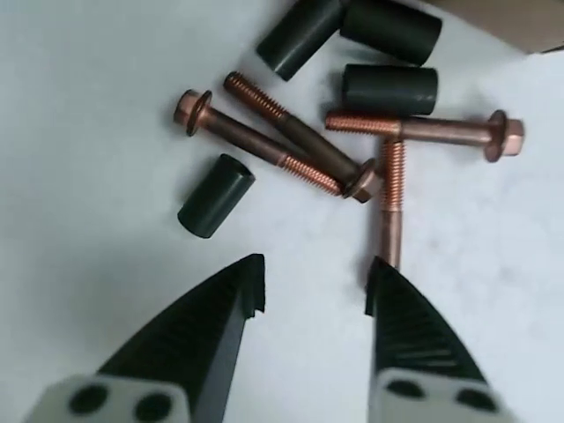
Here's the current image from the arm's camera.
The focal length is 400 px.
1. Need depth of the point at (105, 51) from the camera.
16 cm
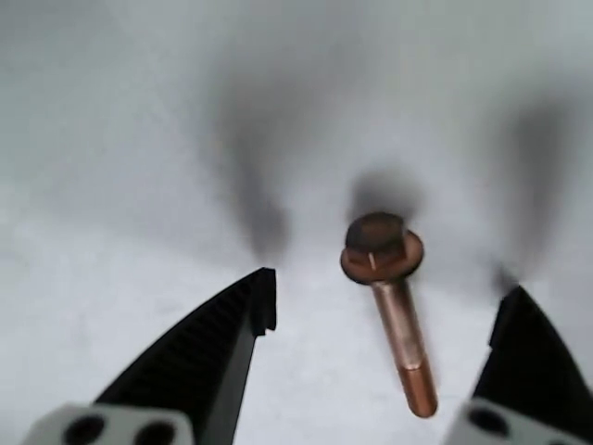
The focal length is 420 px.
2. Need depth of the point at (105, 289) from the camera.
15 cm
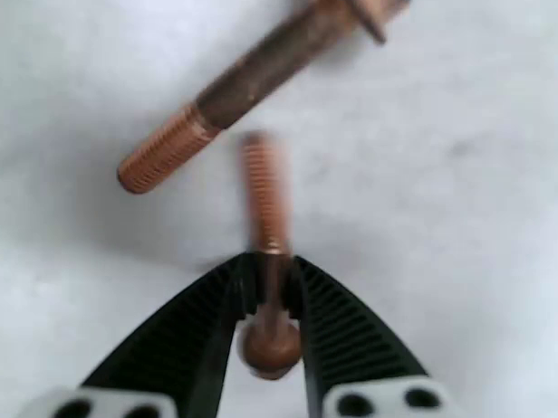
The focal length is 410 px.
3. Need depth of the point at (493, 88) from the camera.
10 cm
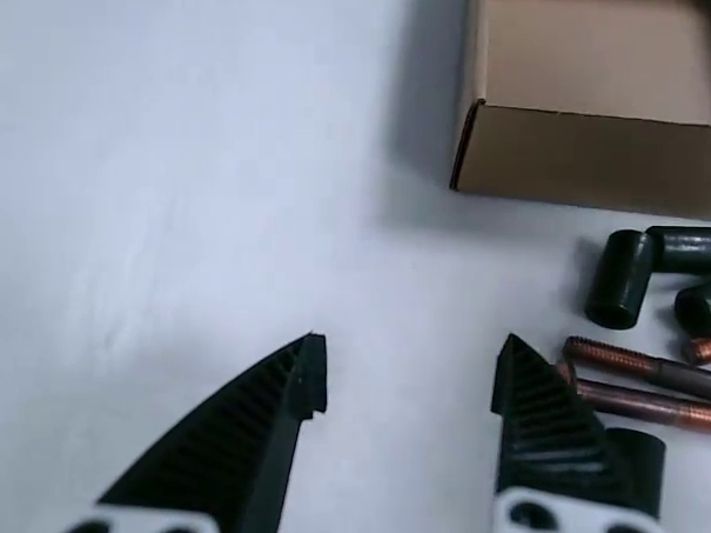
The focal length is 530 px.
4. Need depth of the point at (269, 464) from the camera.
9 cm
